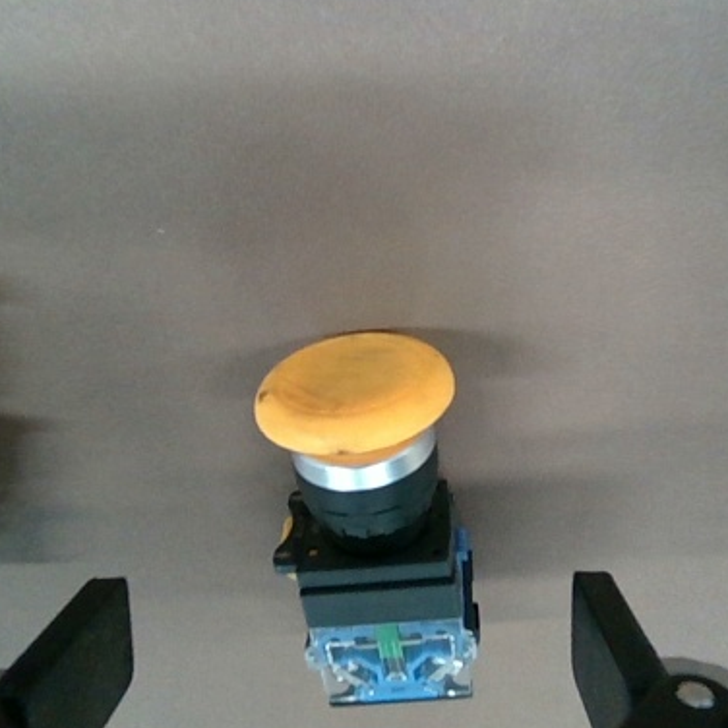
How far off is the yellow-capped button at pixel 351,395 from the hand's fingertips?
About 0.053 metres straight-line.
